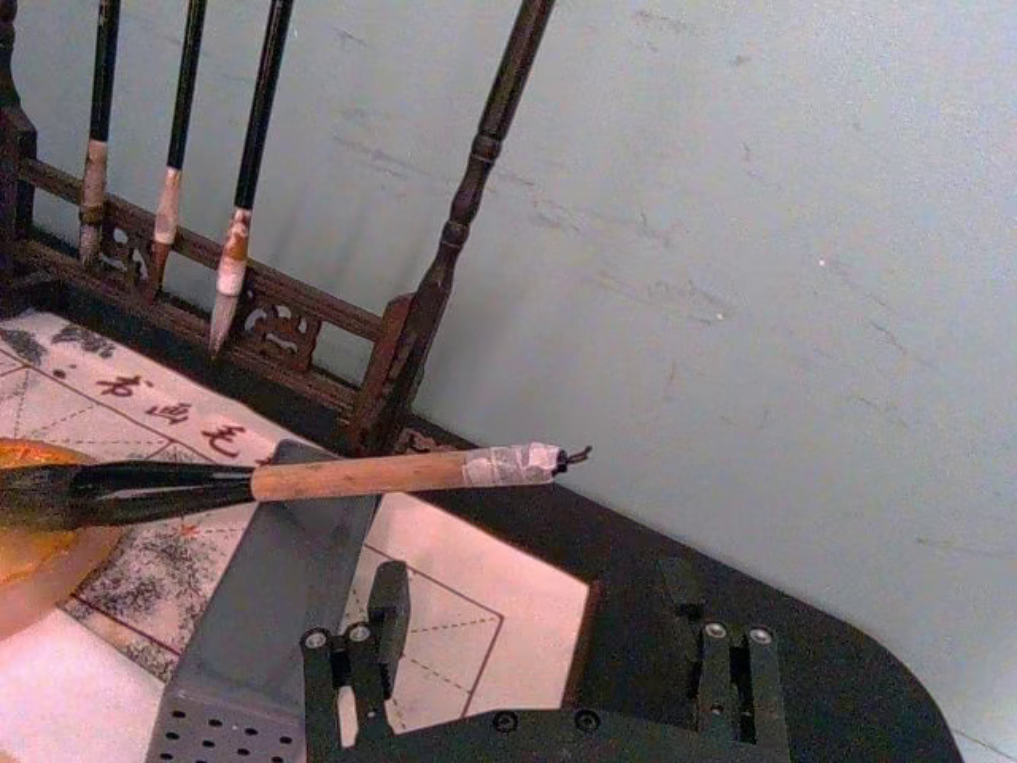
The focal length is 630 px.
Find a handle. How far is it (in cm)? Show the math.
Position in the image: (517, 464)
Opposite edges: (251, 482), (563, 462)
Apparent size = √((563 - 251)² + (482 - 462)²) = 313 px
Real size ≈ 11.6 cm
Distance from the camera = focal length · real size / apparent size = 630 · 11.6 / 313 = 23.3 cm
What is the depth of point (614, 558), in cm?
39.6
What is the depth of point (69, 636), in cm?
23.2
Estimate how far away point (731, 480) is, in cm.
41.9
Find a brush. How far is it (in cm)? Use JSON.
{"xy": [54, 496], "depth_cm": 22.3}
